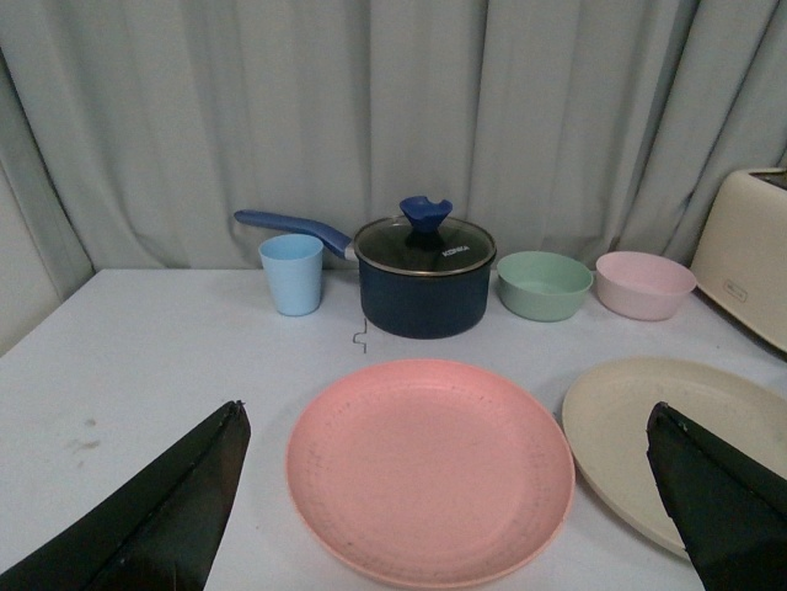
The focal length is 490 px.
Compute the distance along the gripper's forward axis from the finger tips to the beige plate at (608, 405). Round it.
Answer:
About 28 centimetres.
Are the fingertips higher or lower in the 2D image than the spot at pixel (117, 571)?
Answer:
Higher.
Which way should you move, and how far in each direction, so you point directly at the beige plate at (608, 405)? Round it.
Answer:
Right 20 centimetres, down 25 centimetres.
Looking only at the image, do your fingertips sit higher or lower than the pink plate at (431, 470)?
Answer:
Higher.
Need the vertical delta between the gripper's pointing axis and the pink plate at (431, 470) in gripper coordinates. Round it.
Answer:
Down 26 centimetres.
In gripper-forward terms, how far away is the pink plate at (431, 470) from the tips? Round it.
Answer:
About 21 centimetres.
